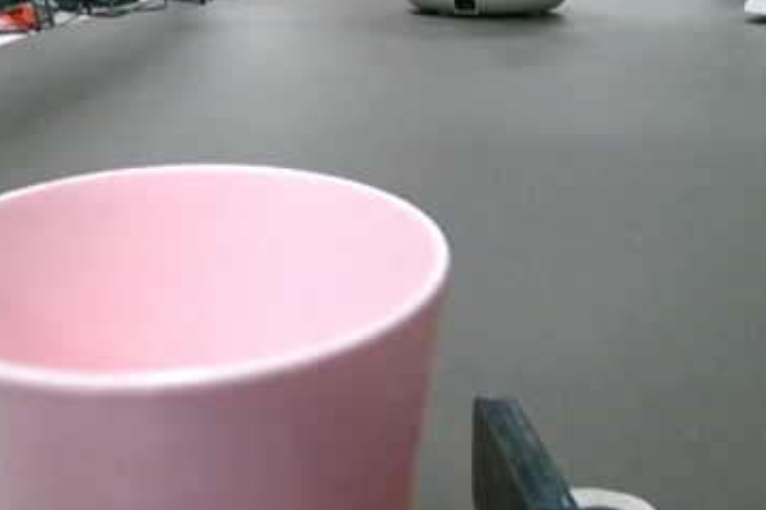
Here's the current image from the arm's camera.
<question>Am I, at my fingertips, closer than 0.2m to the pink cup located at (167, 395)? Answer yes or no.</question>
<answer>Yes</answer>
